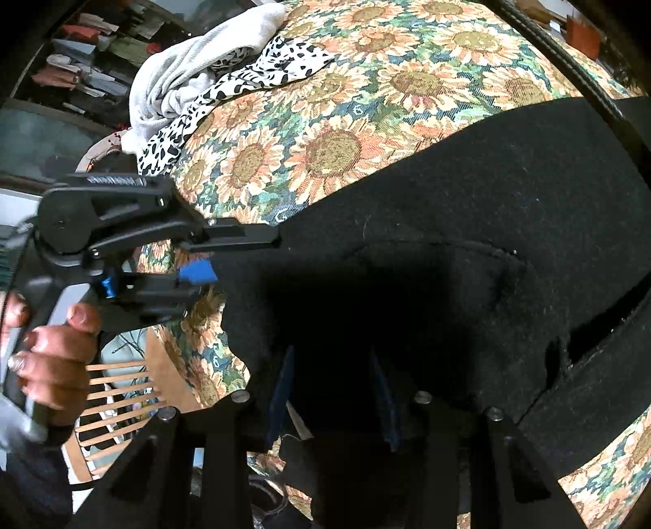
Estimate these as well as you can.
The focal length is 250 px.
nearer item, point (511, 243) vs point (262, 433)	Point (262, 433)
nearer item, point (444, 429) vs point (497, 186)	Point (444, 429)
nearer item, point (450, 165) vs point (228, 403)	Point (228, 403)
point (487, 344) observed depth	105 millimeters
